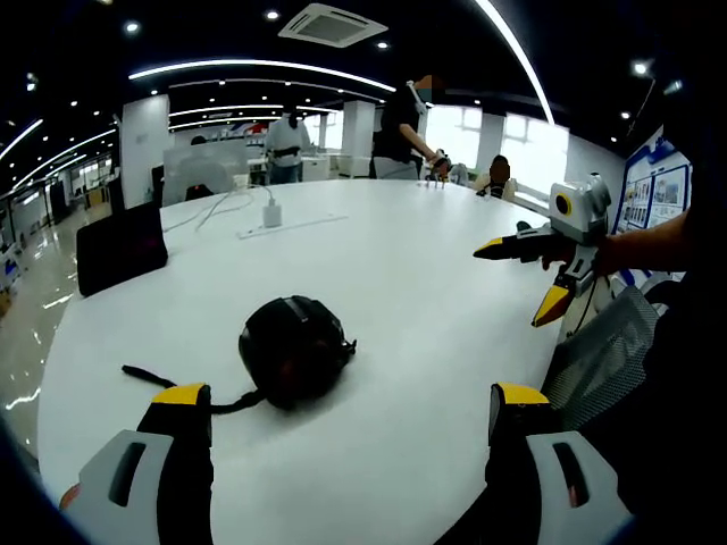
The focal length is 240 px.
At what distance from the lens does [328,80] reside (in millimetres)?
4047

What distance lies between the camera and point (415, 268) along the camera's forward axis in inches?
17.12

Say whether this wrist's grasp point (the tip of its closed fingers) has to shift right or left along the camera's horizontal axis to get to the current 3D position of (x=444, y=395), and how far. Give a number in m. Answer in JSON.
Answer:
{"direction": "right", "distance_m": 0.085}

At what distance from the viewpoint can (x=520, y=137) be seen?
12.746 ft

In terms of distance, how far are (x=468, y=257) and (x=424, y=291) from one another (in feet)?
0.71

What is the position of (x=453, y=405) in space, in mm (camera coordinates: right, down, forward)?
(96, 128, 199)

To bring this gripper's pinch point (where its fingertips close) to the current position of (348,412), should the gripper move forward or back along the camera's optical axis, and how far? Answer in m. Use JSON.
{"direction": "forward", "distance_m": 0.076}

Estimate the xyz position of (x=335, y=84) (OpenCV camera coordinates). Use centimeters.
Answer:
(-48.8, -441.7, 419.8)

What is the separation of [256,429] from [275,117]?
730.4 centimetres

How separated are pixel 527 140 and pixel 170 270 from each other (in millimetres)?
6292

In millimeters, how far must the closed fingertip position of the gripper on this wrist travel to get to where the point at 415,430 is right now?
111

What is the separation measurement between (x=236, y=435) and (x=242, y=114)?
24.237 ft

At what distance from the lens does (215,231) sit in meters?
0.53

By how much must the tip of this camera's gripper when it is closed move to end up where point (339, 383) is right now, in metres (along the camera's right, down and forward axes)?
(-0.021, 0.046, 0.104)

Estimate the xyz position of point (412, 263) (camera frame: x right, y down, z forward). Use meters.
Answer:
(0.106, -0.025, 0.448)

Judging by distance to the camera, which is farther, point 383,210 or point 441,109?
point 441,109

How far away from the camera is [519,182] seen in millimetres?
4298

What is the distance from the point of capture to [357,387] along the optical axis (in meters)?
0.22

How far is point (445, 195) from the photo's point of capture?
4.019 feet

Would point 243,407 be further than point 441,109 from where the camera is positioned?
No

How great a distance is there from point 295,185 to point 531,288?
1.06 metres

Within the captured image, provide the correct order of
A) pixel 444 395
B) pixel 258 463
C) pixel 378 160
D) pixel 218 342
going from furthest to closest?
pixel 378 160
pixel 218 342
pixel 444 395
pixel 258 463

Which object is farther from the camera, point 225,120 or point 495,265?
point 225,120

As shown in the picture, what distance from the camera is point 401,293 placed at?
1.179 feet

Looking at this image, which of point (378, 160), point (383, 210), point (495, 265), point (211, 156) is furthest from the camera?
point (378, 160)

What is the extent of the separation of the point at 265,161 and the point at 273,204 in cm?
290.9

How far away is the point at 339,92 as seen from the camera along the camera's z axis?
16.201 feet
